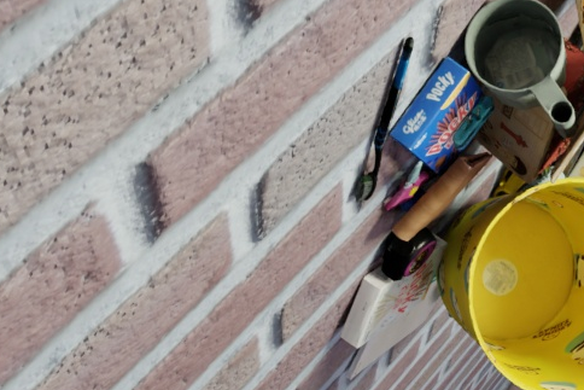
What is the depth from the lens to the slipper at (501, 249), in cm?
148.8
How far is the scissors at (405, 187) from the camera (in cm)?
102.1
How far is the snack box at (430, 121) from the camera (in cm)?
101.1
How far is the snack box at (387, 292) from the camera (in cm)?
123.6
